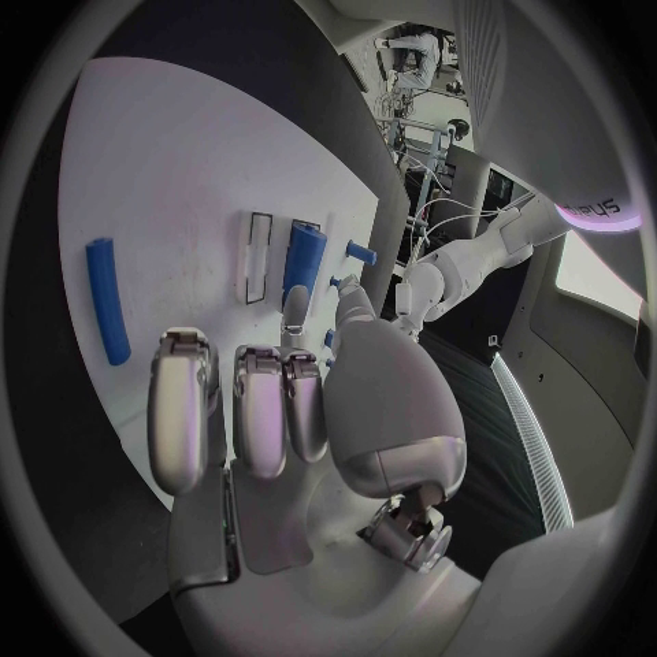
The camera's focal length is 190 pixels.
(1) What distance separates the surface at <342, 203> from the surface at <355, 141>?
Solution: Around 7.3 centimetres, point to point.
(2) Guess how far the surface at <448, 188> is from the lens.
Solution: The camera is 103.3 centimetres from the surface at <448, 188>.
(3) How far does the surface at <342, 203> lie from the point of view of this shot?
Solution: Looks like 21.8 centimetres.
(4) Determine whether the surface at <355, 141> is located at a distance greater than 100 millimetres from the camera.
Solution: Yes.
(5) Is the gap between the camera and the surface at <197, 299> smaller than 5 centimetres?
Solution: No.
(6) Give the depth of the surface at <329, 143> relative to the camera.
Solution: 15.9 centimetres or so.
